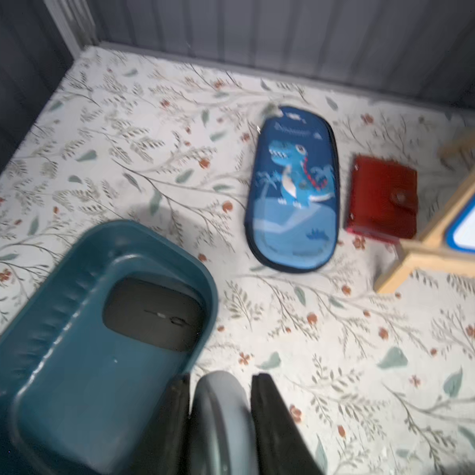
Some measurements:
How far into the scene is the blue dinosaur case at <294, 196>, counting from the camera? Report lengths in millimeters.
318 mm
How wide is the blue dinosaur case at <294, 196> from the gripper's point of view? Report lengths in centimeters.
10.6 cm
